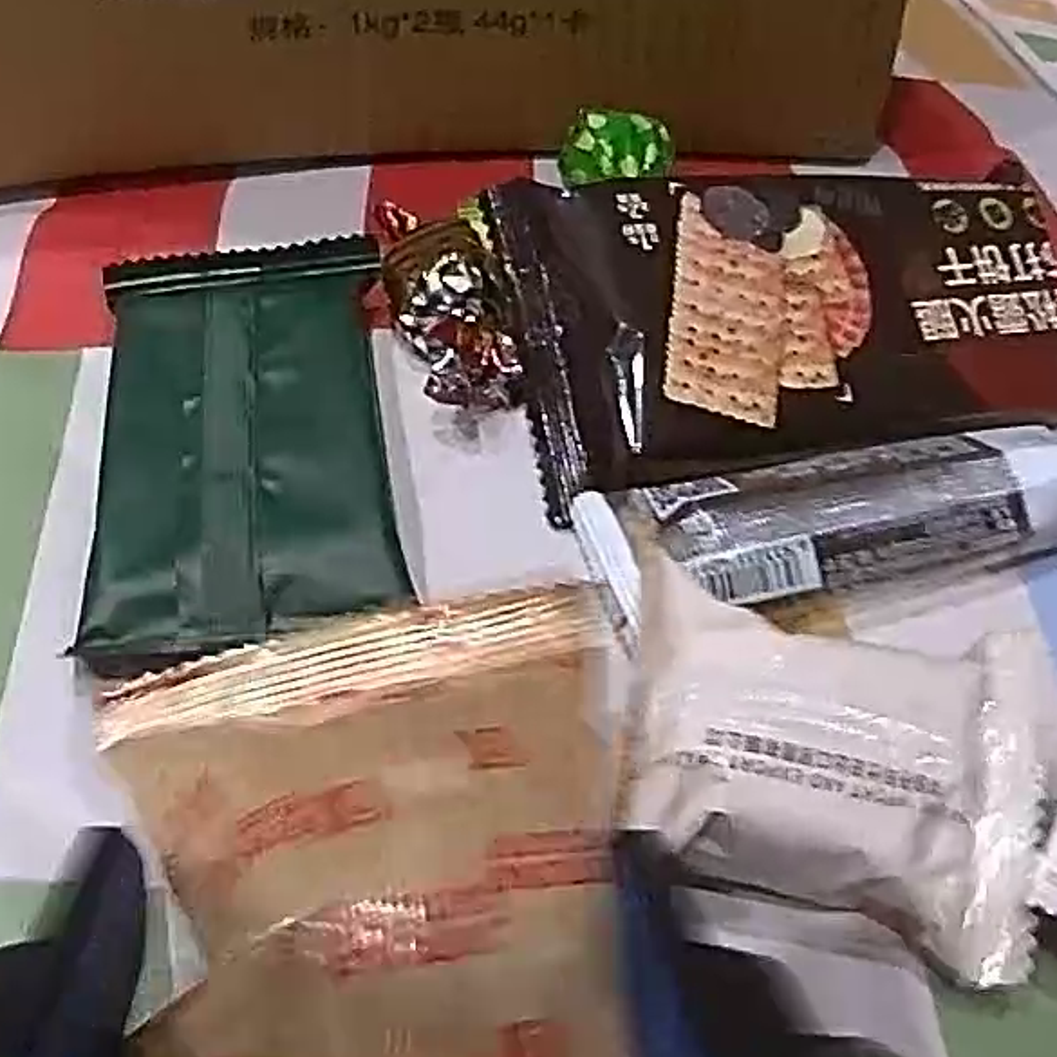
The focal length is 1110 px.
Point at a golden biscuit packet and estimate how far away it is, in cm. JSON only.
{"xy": [383, 794], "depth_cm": 11.0}
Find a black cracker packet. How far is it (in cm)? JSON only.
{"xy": [799, 324], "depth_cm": 18.0}
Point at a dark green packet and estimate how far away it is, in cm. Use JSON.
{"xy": [239, 468], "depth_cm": 17.9}
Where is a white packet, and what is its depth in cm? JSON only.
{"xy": [835, 776], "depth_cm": 12.4}
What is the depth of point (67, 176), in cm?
24.4
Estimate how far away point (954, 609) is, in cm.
16.7
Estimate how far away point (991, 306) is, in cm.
18.3
